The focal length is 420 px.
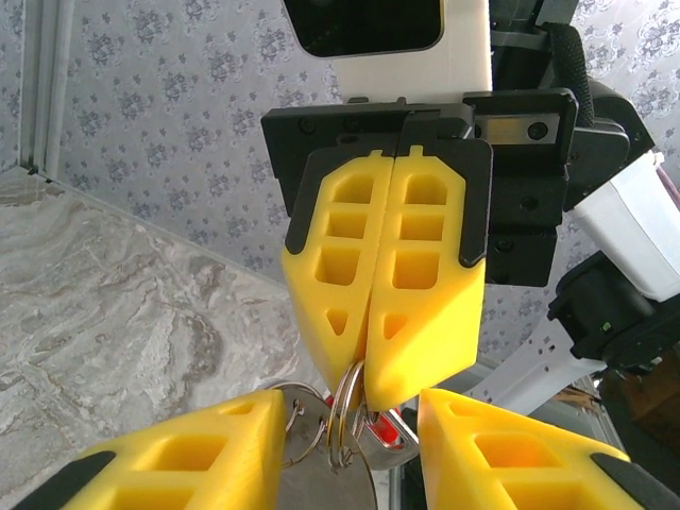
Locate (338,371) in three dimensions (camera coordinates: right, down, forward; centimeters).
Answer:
(-0.1, 2.5, 9.2)

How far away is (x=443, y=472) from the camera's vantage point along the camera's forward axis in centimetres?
6.8

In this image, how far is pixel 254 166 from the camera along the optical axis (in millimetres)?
718

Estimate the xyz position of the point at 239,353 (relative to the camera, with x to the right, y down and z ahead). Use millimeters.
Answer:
(-158, 146, 625)

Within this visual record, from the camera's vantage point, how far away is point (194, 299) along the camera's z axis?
2.164 ft

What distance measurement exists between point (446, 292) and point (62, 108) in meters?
0.813

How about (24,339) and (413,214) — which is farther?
(24,339)

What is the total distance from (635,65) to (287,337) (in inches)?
25.65

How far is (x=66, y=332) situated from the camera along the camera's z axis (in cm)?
52.3

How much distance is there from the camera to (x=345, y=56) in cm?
12.2

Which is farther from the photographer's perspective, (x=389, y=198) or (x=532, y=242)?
(x=532, y=242)

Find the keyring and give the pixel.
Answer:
(342, 420)

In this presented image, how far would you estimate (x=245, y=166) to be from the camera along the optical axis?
719mm

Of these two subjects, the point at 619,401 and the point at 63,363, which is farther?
the point at 619,401

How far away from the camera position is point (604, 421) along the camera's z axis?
3.119 ft

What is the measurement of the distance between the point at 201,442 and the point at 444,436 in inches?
1.64

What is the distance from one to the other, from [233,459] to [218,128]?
694 mm

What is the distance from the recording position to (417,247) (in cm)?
10.1
